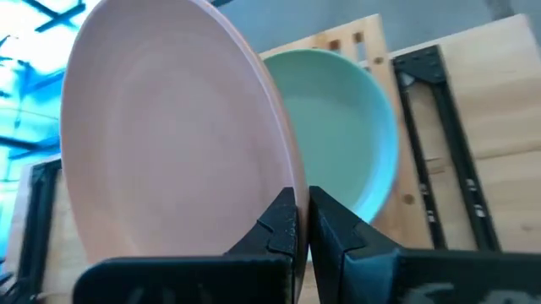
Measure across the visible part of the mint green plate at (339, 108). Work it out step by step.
True size ≈ 15.1 cm
Opposite edges: (315, 50), (375, 215)
Size in the image = √((375 - 315)² + (215 - 50)²) = 176 px
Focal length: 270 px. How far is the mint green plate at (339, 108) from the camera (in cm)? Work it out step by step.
Distance from the camera = focal length · true size / size in the image = 270 · 15.1 / 176 = 23.2 cm
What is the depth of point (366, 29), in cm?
29.5
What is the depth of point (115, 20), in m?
0.150
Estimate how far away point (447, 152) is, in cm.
38.8
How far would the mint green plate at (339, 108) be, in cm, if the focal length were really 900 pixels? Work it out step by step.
Distance from the camera = focal length · true size / size in the image = 900 · 15.1 / 176 = 77.2 cm
